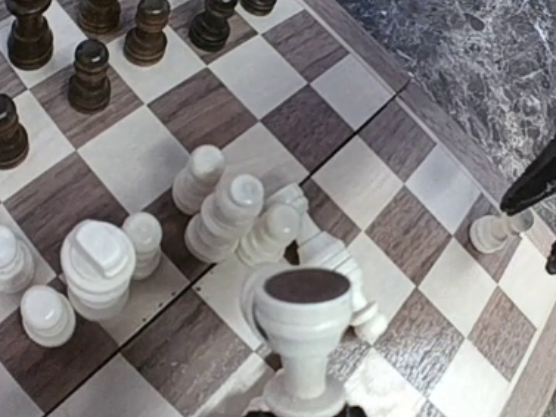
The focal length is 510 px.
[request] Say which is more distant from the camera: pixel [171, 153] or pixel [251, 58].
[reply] Pixel [251, 58].
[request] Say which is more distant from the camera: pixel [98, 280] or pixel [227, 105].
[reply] Pixel [227, 105].
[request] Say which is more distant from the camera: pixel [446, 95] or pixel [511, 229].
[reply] Pixel [446, 95].
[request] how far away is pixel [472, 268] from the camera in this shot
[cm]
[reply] 19.8 cm.
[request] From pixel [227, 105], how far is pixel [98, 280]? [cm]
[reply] 10.0 cm.
